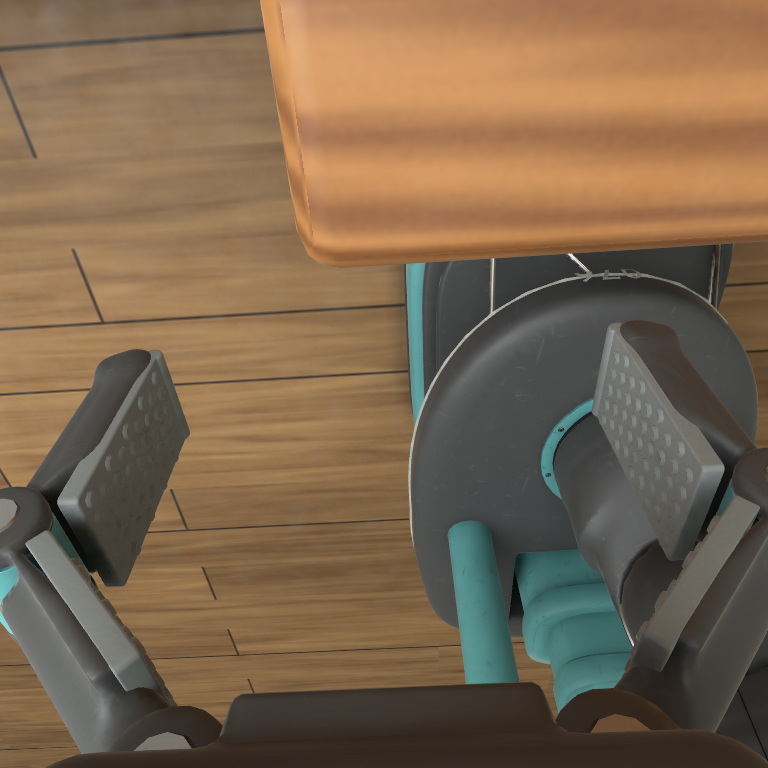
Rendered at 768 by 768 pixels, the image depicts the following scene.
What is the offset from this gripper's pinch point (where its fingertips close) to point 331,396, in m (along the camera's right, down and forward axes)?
(-0.094, 0.024, 0.919)

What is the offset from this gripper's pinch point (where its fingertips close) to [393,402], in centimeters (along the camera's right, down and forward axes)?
(1.7, 3.5, 93.0)

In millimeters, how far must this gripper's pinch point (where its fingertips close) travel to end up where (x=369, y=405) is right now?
934

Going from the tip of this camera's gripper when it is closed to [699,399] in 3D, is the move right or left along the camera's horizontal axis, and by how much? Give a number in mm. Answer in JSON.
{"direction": "right", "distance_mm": 55}

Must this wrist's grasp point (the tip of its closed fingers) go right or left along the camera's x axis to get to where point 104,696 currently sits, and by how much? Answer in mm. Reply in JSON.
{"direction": "left", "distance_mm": 35}

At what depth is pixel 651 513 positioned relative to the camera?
4.37 inches

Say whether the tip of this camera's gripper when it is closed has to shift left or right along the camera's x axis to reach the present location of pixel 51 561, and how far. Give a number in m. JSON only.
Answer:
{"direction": "left", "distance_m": 0.049}

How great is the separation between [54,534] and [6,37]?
85.9cm

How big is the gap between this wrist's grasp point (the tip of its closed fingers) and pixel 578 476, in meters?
0.450

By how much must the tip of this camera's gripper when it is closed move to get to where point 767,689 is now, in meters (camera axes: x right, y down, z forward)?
(0.244, 0.196, 0.241)

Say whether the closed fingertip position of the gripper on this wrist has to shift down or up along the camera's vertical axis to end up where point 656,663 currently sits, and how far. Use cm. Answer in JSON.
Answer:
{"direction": "down", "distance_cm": 3.6}

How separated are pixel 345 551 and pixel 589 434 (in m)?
0.886

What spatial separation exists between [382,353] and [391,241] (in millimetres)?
866

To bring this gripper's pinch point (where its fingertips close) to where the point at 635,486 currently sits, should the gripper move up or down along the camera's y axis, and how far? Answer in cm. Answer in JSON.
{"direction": "down", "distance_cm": 2.2}

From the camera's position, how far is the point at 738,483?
0.090 m

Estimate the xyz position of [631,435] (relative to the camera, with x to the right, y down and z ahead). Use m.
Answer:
(0.050, 0.010, 0.119)

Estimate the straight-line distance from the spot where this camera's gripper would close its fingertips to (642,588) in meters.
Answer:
0.398

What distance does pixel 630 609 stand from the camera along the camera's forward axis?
0.454 meters

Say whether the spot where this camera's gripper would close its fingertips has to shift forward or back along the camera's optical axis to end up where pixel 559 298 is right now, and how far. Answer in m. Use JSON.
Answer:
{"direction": "forward", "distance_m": 0.382}

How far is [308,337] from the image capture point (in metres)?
0.980
